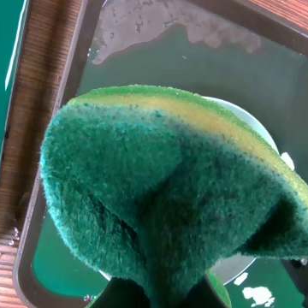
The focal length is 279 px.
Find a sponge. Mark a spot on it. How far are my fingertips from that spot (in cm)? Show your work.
Where the fingertips would meet: pixel (159, 253), depth ≈ 9.5 cm
Sponge: pixel (170, 197), depth ≈ 7.0 cm
Ahead = object depth − fingertip depth = 7.0 − 9.5 = -2.5 cm
Right of the fingertips ≈ 0.3 cm
Down from the fingertips ≈ -2.3 cm
Total distance = √(ahead² + right² + down²) = √((-2.5)² + 0.3² + (-2.3)²) = 3.4 cm
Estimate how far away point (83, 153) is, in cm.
6.9
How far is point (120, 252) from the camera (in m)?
0.075
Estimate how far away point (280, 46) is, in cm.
24.8
